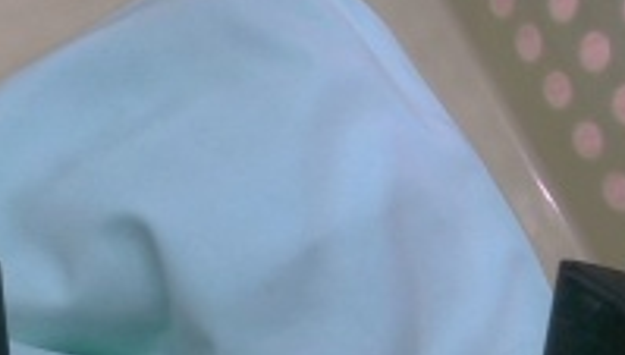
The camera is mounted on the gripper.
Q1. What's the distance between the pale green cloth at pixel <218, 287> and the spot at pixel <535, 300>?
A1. 8.3 cm

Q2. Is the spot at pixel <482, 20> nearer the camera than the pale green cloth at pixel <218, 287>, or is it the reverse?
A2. the pale green cloth at pixel <218, 287>

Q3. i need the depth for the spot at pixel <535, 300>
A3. 16.7 cm

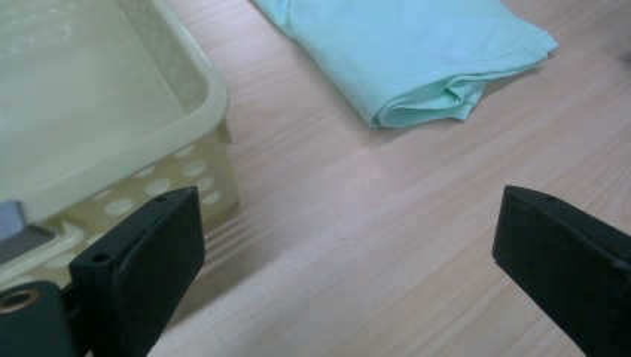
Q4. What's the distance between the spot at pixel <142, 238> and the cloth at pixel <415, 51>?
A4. 20.5 cm

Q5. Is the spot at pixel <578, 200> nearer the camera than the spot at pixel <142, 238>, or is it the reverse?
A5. the spot at pixel <142, 238>

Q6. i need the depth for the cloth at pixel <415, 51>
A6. 21.4 cm

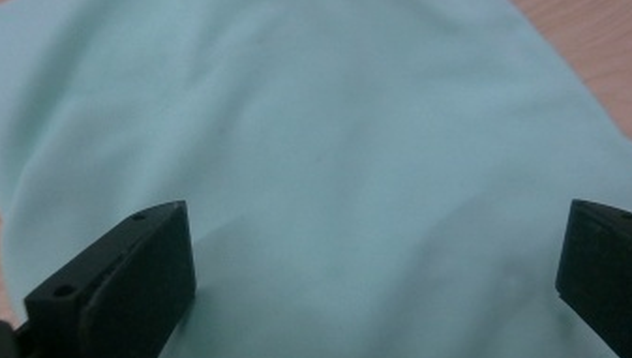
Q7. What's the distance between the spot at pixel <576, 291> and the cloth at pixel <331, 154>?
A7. 7.6 cm

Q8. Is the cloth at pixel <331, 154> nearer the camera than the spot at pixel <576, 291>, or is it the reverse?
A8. the spot at pixel <576, 291>

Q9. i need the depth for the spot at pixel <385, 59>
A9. 14.3 cm

